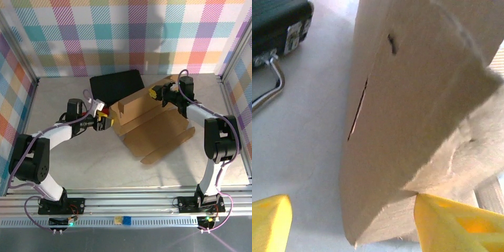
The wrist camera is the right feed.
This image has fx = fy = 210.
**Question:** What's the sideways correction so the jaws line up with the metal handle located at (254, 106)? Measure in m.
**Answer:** Around 0.104 m left.

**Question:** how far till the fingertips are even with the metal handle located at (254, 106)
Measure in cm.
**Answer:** The metal handle located at (254, 106) is 14.0 cm ahead.

